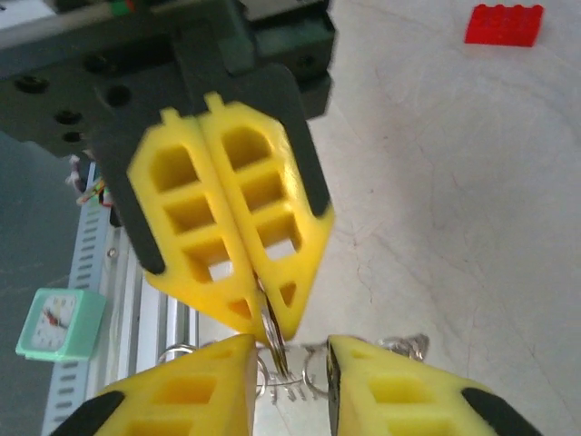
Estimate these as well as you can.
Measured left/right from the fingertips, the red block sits 207mm to the right.
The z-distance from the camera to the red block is 348mm.
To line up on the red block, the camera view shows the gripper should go up.
